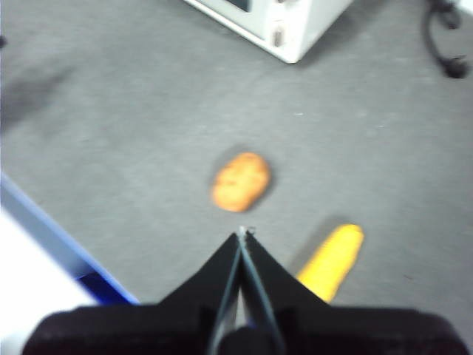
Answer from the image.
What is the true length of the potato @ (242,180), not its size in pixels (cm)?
Maybe 9.0 centimeters.
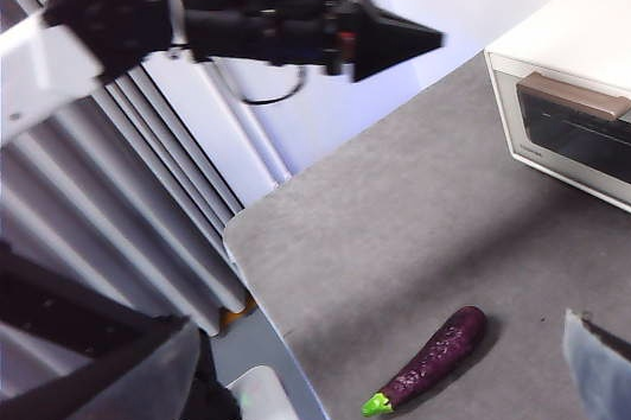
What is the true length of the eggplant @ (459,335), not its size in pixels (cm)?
Maybe 15.2 centimeters.
